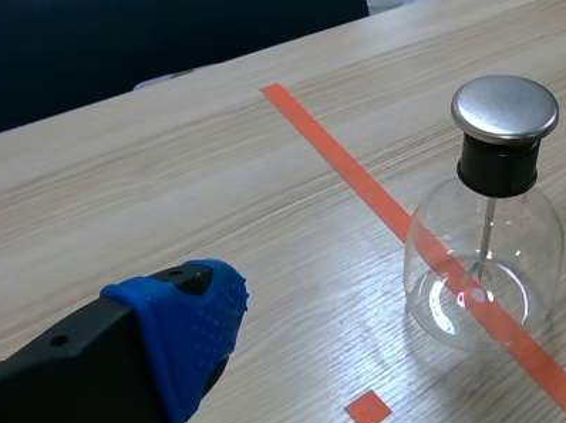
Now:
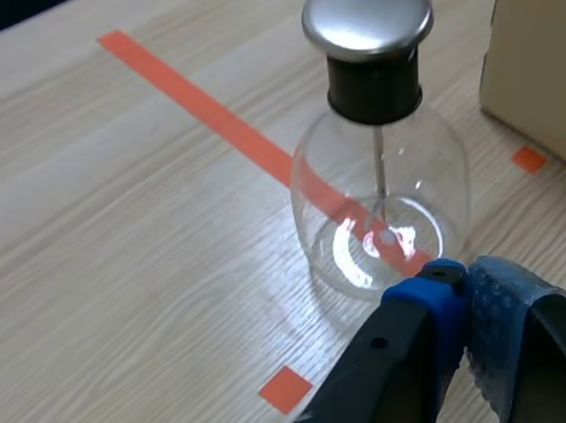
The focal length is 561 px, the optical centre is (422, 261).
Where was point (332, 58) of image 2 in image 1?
[469, 137]
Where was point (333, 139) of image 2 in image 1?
[448, 202]
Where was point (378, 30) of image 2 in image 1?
[513, 120]
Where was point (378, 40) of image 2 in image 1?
[511, 128]
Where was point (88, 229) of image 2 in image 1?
[228, 242]
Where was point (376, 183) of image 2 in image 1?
[479, 246]
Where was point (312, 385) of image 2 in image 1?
[391, 411]
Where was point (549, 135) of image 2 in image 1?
out of view
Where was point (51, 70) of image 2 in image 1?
[221, 109]
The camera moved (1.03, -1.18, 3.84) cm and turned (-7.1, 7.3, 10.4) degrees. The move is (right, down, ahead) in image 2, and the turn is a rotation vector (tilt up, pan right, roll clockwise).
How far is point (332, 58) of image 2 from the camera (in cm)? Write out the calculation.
Match in image 1: (469, 137)
Lens distortion: small
Without the rotation = (469, 137) rotated by (7.1, -7.3, -10.4) degrees = (368, 62)
Shift in x = 368 − 332 = 36 px
Pixels from centre = 368 − 422 = -54 px
Depth = (focal length × move right − pixels from centre × move ahead) / shift = (561 × 1.03 − (-54) × 3.84) / 36 = (577.83 − (-207.36)) / 36 = 785.19 / 36 = 21.8 cm
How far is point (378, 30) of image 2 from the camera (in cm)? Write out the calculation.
Match in image 1: (513, 120)
Lens distortion: small
Without the rotation = (513, 120) rotated by (7.1, -7.3, -10.4) degrees = (409, 37)
Shift in x = 409 − 378 = 31 px
Pixels from centre = 409 − 422 = -13 px
Depth = (focal length × move right − pixels from centre × move ahead) / shift = (561 × 1.03 − (-13) × 3.84) / 31 = (577.83 − (-49.92)) / 31 = 627.75 / 31 = 20.2 cm
